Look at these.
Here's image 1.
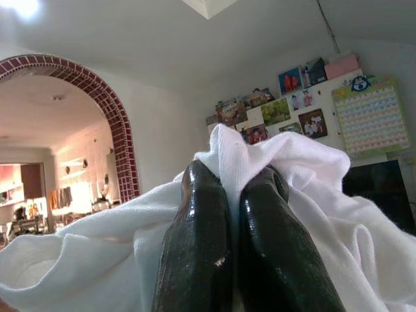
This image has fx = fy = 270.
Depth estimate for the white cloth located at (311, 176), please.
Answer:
11.8 cm from the camera.
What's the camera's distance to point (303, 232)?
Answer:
6.1 cm or so.
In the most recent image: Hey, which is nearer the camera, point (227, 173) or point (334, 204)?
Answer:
Closer: point (227, 173)
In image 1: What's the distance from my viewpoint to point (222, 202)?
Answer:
It's 6.6 cm away.
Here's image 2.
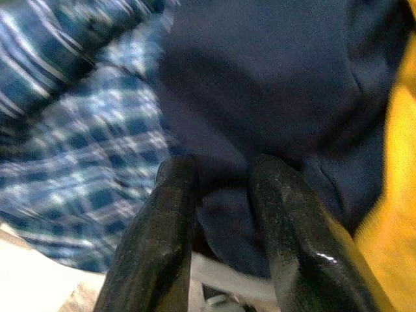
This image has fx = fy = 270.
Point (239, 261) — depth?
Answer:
Maybe 11.4 cm.
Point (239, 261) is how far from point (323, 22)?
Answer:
Straight line: 9.5 cm.
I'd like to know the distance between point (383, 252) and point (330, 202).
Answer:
It comes to 2.1 cm.
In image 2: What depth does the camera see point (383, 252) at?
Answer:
Looks like 8.6 cm.
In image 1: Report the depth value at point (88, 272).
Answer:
Estimated at 9.1 cm.
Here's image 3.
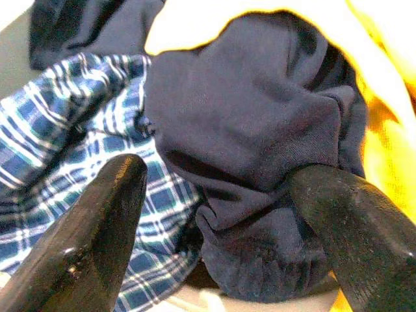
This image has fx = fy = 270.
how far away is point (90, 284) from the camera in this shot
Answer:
Estimated at 6.0 cm.
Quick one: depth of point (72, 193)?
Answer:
17.2 cm.
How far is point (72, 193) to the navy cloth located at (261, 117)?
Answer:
Around 13.7 cm.
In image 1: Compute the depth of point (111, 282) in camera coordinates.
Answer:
About 8.9 cm.
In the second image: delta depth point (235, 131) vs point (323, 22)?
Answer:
2.0 cm behind.
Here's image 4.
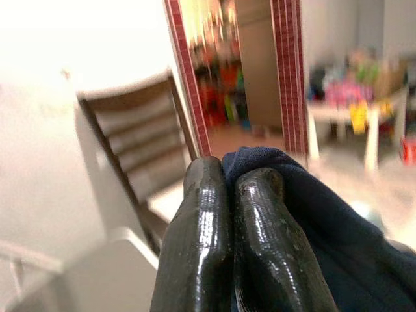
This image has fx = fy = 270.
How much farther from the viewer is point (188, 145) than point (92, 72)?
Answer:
It's 19.7 cm deeper.
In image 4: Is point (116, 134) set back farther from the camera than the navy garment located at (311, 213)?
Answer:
Yes.
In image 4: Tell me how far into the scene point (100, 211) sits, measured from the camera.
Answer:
Looks like 107.7 cm.
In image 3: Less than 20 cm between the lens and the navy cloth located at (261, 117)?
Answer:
Yes.
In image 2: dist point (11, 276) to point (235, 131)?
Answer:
It's about 89.0 cm.
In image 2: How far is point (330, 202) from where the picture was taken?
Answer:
I'd estimate 9.5 cm.
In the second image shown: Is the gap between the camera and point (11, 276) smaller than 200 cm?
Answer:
Yes.
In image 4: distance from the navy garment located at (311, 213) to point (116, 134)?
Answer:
About 102.3 cm, straight-line.
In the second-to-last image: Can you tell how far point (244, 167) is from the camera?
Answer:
Maybe 11.2 cm.
